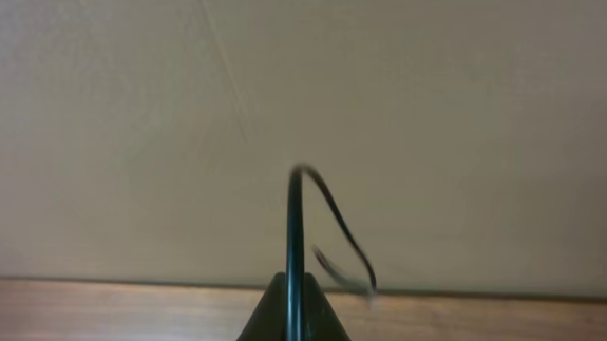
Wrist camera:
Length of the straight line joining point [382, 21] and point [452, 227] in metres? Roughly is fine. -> approximately 0.26 m
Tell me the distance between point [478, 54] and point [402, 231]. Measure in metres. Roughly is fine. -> approximately 0.23 m
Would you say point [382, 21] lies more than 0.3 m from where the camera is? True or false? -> false
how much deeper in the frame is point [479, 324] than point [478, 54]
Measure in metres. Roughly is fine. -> approximately 0.22 m
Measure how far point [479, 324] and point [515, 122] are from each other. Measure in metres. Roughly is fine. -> approximately 0.30 m
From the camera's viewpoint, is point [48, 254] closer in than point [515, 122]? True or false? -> false
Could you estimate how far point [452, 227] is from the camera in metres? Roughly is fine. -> approximately 0.39 m
